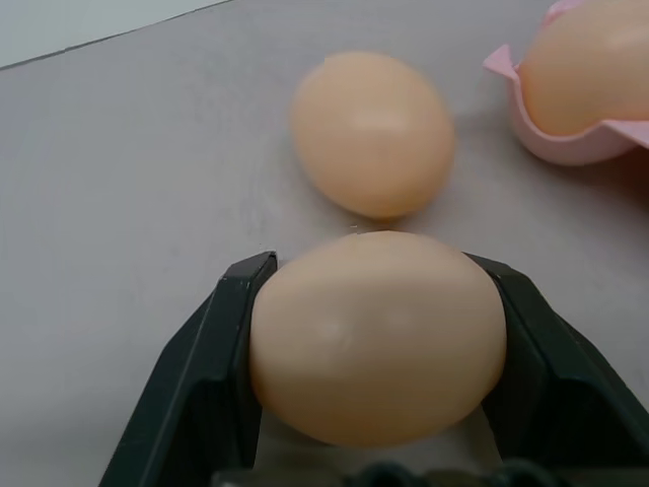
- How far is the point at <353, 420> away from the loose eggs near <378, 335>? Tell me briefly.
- About 0.014 m apart.
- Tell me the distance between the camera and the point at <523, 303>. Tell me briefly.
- Somewhere near 0.072 m.
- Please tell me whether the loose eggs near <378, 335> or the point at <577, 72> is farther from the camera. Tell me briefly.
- I'd go with the point at <577, 72>.
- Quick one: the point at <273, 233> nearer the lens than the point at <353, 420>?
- no
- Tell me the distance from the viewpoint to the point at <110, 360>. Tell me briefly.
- It's 0.087 m away.
